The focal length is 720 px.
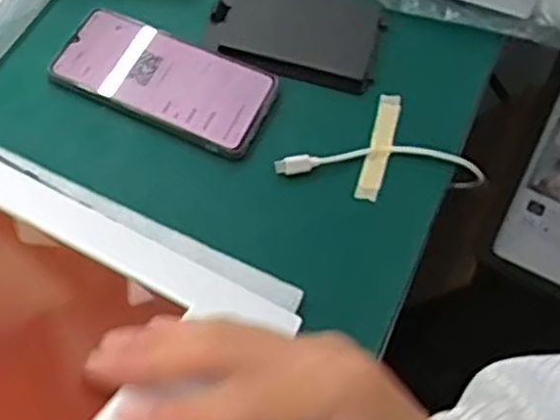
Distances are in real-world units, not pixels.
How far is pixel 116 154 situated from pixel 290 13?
0.558 ft

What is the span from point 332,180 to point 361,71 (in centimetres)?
8.9

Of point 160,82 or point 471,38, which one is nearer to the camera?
point 160,82

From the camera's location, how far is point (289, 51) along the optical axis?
51.8 centimetres

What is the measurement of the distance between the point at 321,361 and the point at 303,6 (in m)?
0.330

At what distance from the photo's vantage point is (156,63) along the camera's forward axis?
487 mm

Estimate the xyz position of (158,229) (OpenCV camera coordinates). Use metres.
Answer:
(-0.073, 0.012, 0.427)

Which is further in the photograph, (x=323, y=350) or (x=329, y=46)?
(x=329, y=46)

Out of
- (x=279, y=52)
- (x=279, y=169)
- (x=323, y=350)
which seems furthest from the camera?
(x=279, y=52)

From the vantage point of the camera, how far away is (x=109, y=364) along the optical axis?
261 millimetres

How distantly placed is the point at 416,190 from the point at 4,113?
274 mm

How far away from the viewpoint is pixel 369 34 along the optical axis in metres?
0.531

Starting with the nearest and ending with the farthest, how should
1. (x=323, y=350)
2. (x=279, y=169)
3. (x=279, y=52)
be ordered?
(x=323, y=350) < (x=279, y=169) < (x=279, y=52)

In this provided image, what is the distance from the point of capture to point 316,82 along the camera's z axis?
50.8 cm

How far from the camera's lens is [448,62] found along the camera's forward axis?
0.526m

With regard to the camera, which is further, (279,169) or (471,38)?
(471,38)

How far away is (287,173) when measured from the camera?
18.47 inches

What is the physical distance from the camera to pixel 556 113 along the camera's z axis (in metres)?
1.051

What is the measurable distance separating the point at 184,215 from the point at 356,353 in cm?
21.9

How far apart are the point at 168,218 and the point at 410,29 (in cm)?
22.4

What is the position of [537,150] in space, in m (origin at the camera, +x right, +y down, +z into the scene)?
(0.325, -0.082, 1.029)

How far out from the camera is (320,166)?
1.549 ft

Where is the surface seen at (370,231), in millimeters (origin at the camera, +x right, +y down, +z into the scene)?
(52, 12, 465)
